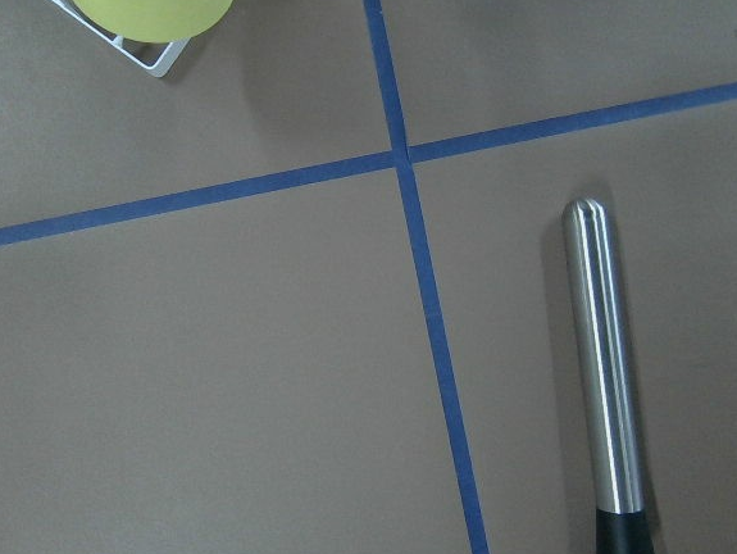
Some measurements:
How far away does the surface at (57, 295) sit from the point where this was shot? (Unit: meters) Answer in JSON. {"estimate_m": 0.344}
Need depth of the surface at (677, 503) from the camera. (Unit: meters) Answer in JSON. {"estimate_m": 0.350}
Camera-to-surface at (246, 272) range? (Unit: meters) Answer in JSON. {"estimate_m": 0.346}
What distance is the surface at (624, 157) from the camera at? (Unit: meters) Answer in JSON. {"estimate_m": 0.349}
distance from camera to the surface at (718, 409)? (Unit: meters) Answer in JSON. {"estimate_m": 0.350}
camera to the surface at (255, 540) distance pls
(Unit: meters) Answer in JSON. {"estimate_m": 0.346}
